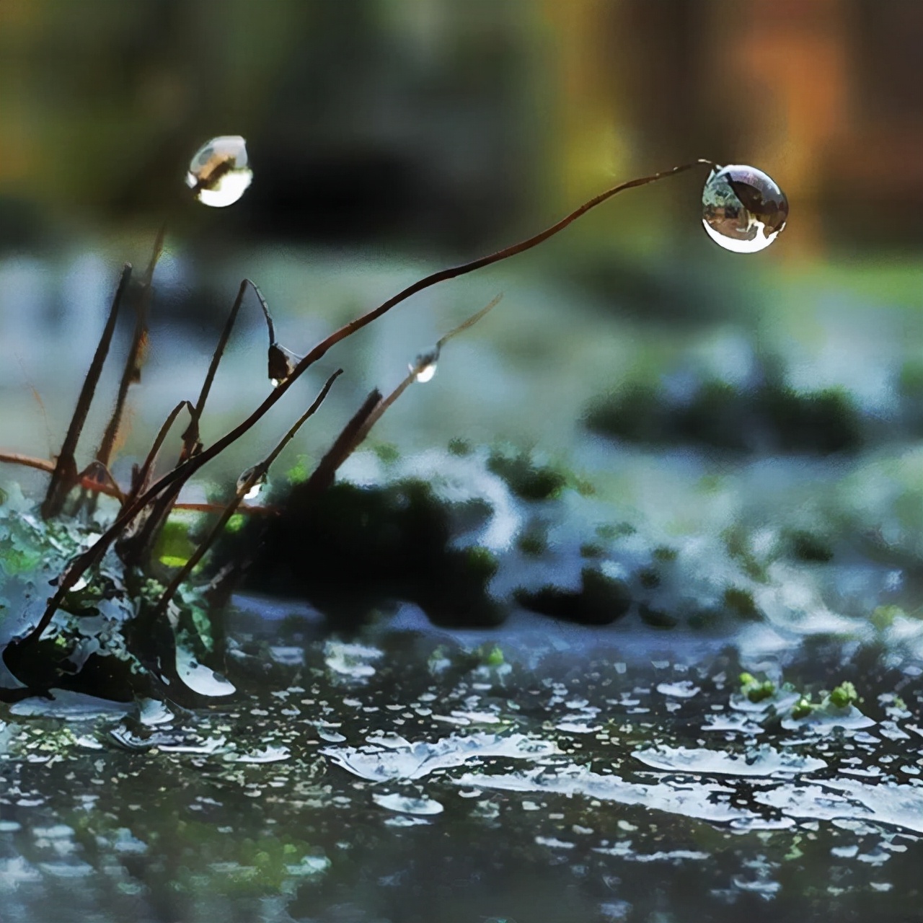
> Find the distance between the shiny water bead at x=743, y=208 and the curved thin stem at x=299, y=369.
1.4 centimeters
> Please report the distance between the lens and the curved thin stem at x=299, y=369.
4.6 centimeters
